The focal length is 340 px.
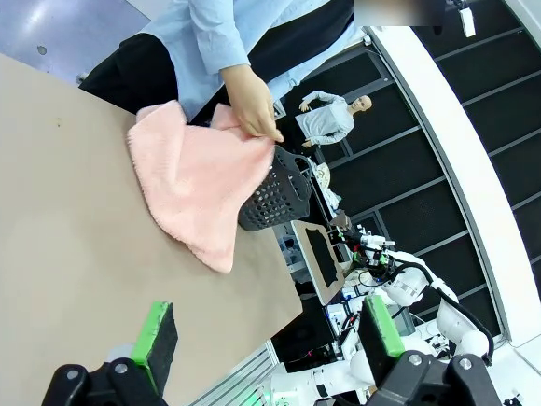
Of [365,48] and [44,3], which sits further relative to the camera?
[365,48]

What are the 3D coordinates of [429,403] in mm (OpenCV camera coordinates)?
(63, 79, 107)

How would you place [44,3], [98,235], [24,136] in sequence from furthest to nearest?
[44,3] > [98,235] > [24,136]

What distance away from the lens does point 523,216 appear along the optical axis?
381.6cm

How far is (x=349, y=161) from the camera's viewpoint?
17.200ft

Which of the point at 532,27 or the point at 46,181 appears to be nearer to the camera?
the point at 46,181

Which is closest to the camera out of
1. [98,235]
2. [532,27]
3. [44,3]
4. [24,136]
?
[24,136]

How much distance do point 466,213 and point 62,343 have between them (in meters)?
5.033

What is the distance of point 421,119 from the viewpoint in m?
4.735

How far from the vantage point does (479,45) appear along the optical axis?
4.200 metres

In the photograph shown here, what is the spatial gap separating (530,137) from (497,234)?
1.534 metres

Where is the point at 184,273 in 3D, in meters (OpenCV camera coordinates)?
(-0.173, 0.141, 0.652)

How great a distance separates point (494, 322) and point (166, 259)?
17.029 ft

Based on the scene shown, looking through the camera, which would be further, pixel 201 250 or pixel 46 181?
pixel 201 250

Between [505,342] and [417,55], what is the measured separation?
14.874 ft

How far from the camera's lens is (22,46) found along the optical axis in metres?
1.405

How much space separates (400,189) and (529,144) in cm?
216.3

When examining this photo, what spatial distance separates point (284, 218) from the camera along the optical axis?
100.2 cm

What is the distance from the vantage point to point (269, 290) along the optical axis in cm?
102.0

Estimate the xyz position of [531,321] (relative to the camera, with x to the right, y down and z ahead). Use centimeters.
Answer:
(367.2, 163.4, 353.7)

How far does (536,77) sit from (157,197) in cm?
569.9

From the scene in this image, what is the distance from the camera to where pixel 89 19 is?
7.038ft

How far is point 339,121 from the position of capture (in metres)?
3.318
